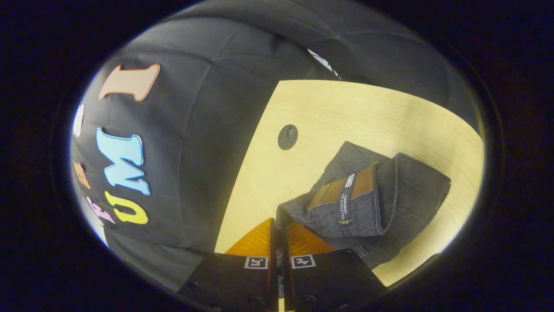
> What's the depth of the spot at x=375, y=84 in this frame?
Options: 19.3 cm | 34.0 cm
34.0 cm
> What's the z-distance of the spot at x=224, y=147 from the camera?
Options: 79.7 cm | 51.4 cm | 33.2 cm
51.4 cm
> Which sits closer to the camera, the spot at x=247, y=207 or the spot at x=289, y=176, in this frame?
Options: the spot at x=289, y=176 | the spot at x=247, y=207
the spot at x=289, y=176
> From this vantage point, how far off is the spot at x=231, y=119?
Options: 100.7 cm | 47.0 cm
47.0 cm
